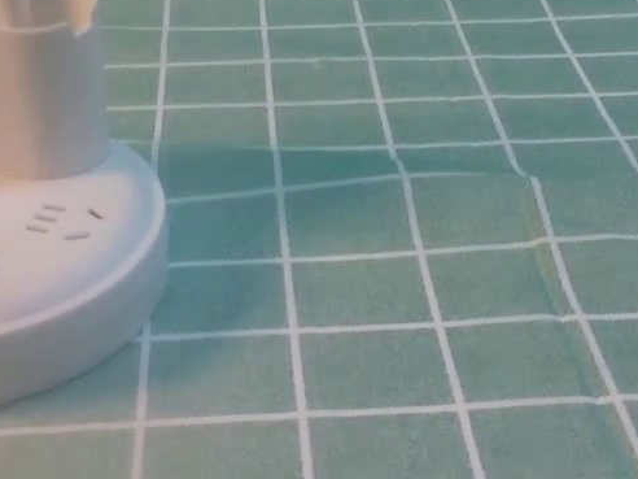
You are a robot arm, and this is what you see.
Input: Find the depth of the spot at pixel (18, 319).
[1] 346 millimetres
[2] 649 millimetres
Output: [1] 346 millimetres
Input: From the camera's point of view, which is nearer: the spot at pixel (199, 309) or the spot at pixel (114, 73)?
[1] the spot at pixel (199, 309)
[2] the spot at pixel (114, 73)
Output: [1] the spot at pixel (199, 309)
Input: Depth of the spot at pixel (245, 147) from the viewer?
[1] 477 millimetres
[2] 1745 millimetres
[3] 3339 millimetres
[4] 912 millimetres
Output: [1] 477 millimetres
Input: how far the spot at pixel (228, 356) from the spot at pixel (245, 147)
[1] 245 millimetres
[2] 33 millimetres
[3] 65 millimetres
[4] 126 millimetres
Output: [4] 126 millimetres
